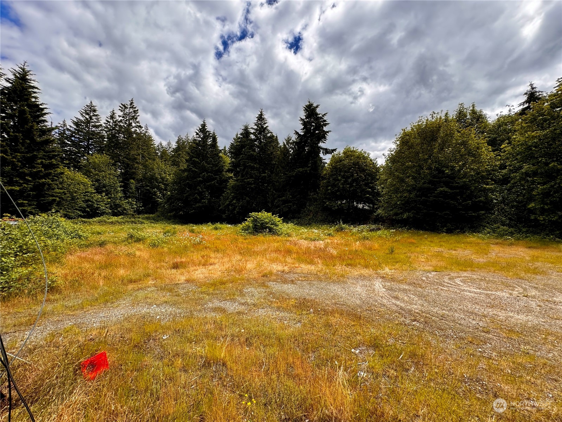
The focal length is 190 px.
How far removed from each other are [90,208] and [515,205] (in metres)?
51.2

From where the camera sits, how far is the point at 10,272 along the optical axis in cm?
541

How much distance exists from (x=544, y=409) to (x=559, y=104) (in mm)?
24221

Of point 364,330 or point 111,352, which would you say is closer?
point 111,352

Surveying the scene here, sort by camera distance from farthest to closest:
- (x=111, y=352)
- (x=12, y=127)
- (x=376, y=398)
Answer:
(x=12, y=127), (x=111, y=352), (x=376, y=398)

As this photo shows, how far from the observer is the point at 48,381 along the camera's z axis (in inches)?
103

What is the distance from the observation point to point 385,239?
15297mm

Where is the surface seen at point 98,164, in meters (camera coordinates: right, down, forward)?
(-30.86, -7.80, 32.78)

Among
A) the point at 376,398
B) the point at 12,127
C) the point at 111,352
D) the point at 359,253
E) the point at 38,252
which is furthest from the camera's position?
the point at 12,127

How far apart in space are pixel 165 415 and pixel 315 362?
7.12ft

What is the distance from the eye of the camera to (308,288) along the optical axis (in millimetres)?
6621

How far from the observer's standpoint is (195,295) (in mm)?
6051

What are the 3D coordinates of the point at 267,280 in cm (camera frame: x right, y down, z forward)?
(-52, 263, 741)

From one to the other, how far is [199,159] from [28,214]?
1887 cm

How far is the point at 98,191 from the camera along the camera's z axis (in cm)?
3209

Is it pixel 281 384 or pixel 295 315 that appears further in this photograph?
pixel 295 315

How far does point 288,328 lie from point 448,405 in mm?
2645

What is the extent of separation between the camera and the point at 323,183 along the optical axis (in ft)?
84.8

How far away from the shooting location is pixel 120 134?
3981 centimetres

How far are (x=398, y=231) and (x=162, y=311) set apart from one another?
2047cm

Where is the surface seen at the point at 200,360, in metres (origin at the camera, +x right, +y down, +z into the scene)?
(-1.35, 2.52, 3.27)

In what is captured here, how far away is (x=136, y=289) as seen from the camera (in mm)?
6297

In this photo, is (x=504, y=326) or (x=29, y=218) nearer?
(x=504, y=326)
